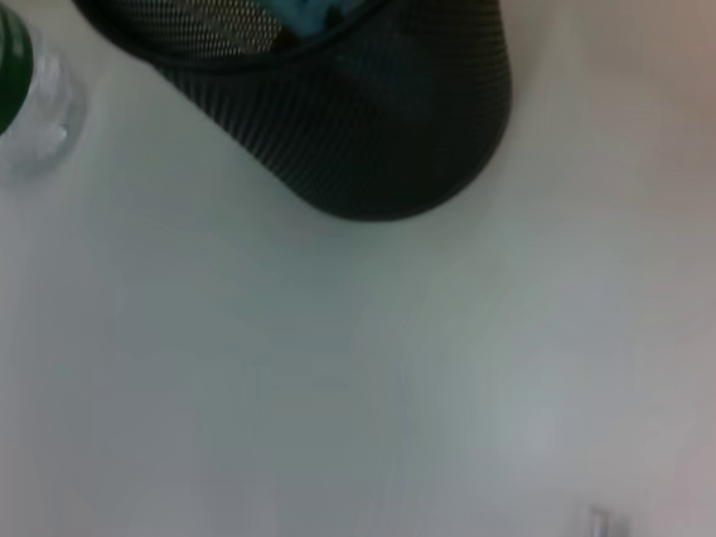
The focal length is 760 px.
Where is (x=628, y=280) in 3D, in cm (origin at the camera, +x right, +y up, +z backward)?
(7.0, -0.3, -19.8)

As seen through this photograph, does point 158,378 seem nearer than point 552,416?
No

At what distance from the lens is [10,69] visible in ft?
0.72

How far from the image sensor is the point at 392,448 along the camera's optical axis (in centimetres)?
20.5

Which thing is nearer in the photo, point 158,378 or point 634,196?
point 634,196

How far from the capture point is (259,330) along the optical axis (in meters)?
0.22

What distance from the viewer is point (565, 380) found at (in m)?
0.20

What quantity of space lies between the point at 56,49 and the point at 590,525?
0.688 ft

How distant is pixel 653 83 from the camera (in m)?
0.21

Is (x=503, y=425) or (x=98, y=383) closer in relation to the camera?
(x=503, y=425)

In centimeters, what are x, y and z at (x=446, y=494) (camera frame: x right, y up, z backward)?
(2.3, -5.9, -19.8)

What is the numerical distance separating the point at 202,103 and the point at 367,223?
76 mm

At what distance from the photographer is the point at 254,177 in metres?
0.23

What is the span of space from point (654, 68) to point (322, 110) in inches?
4.20

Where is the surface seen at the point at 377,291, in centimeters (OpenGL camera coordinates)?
(0.6, -0.7, -21.5)

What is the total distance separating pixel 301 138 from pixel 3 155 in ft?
0.38

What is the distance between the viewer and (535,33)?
8.61 inches

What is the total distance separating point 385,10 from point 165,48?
46mm

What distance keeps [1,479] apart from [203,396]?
0.07 metres

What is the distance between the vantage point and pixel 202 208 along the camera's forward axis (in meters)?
0.24

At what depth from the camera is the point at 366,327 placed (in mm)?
214
